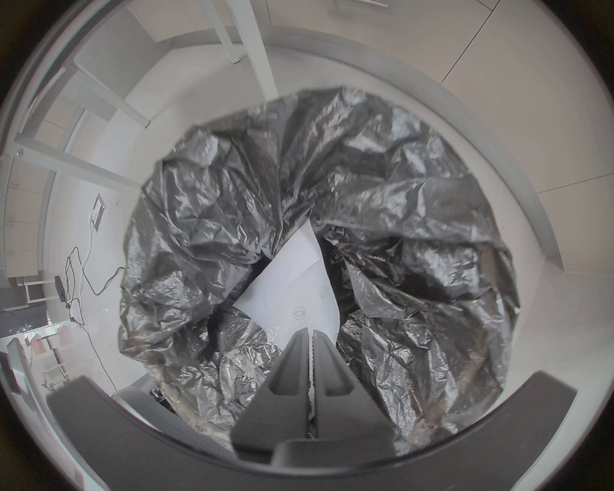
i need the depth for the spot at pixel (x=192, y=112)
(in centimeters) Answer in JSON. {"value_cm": 33.5}
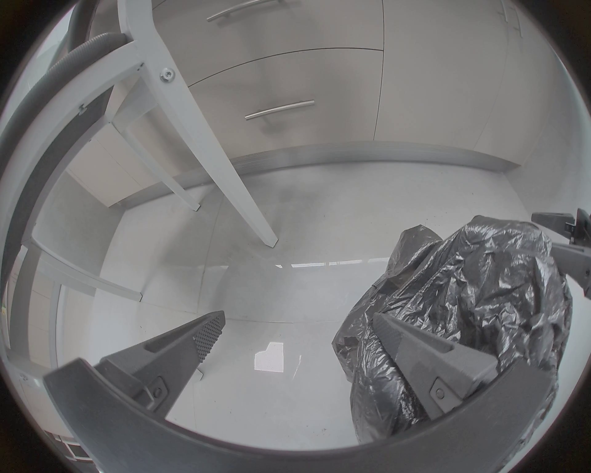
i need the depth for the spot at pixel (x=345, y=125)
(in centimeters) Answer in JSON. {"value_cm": 33.2}
